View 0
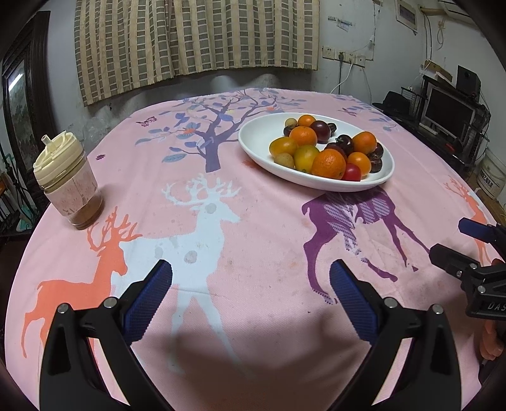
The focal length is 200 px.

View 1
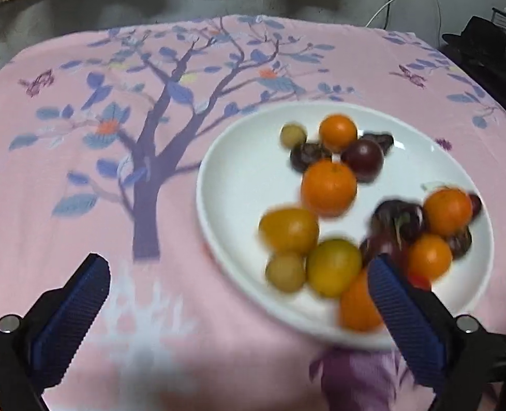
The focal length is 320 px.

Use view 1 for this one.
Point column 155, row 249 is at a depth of 0.23 m.
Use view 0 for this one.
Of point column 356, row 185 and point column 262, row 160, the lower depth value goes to point column 356, row 185.
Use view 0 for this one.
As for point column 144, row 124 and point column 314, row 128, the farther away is point column 144, row 124.
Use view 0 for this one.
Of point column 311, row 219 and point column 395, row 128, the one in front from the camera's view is point column 311, row 219.
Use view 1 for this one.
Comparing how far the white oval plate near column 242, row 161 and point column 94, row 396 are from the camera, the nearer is point column 94, row 396.
